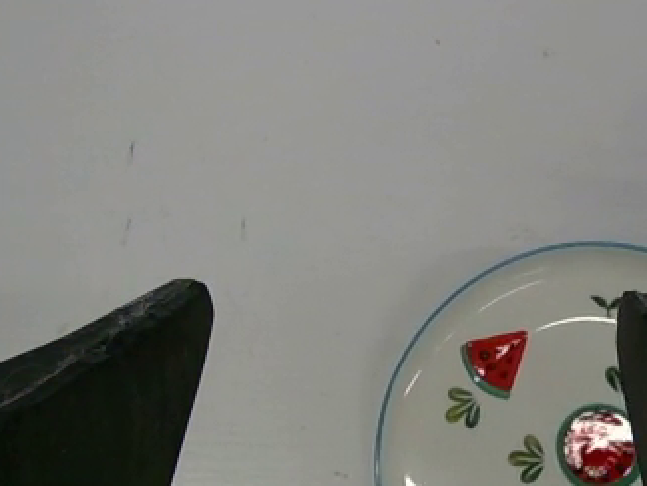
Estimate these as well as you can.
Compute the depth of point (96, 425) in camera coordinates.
11.0 cm.
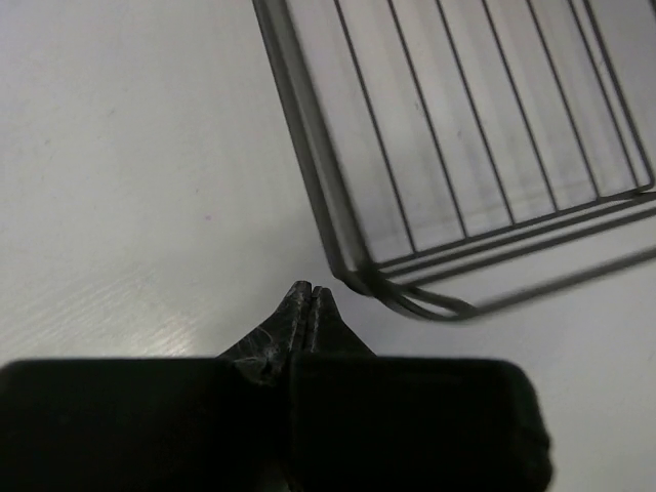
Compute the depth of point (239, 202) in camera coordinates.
20.5 cm.
